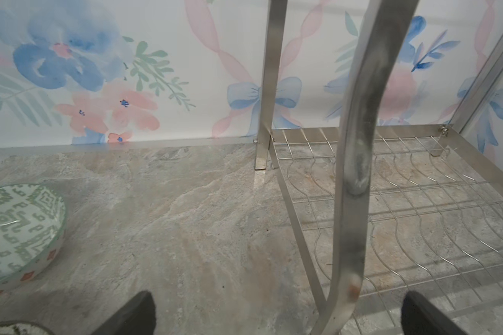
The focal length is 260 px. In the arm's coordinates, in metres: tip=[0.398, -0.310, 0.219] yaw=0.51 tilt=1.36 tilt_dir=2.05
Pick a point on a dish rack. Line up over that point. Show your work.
Dish rack: pixel (407, 213)
Where the gripper would land: below the image
Error right in the image ~ 0.237 m
Error up in the image ~ 0.227 m
Image right, in the arm's axes = (cos(yaw), sin(yaw)) = (cos(0.51), sin(0.51)) = (0.873, 0.488)
Image up, in the arm's axes = (-sin(yaw), cos(yaw)) = (-0.488, 0.873)
Move = error right * image right + error up * image up = 0.237 * (0.873, 0.488) + 0.227 * (-0.488, 0.873) = (0.096, 0.314) m
New position = tip + move = (0.398, -0.310) + (0.096, 0.314) = (0.494, 0.004) m
Length of the move = sqrt(0.096**2 + 0.314**2) = 0.328 m
Lined up to begin with (within 0.02 m)? 0.328 >= 0.02, so no
